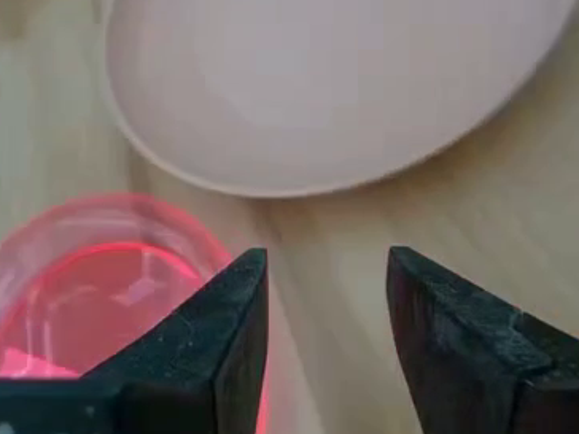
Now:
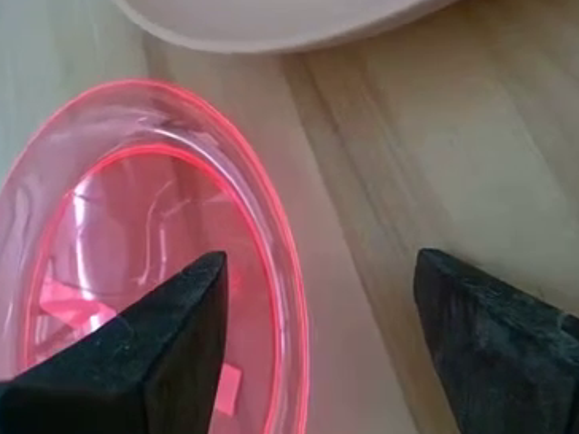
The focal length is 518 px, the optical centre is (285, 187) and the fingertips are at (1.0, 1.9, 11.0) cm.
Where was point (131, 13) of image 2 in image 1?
[138, 144]
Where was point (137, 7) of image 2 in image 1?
[145, 141]
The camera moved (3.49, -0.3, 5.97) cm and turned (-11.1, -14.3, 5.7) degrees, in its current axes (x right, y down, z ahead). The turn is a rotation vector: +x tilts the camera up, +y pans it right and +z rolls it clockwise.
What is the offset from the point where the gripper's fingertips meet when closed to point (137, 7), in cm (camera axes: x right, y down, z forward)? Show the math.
In image 1: (145, 141)
Lens distortion: small
Without the rotation = (145, 141) rotated by (11.1, 14.3, -5.7) degrees = (266, 48)
Shift in x = 266 − 137 = 129 px
Pixels from centre = 266 − 285 = -19 px
Depth = (focal length × move right − pixels from centre × move ahead) ÷ shift = (518 × 3.49 − (-19) × 5.97) ÷ 129 = (1807.82 − (-113.43)) ÷ 129 = 1921.25 ÷ 129 = 14.9 cm
Right of the camera = (x − centre x) × depth ÷ focal length = (137 − 285) × 14.9 ÷ 518 = -4.3 cm
Down from the camera = (y − centre y) × depth ÷ focal length = (7 − 187) × 14.9 ÷ 518 = -5.2 cm
From the fingertips = (right, down, depth) − fingertips = (-4.3, -5.2, 14.9) − (1.0, 1.9, 11.0) = (-5.3, -7.1, 3.9) cm
Between the fingers? no
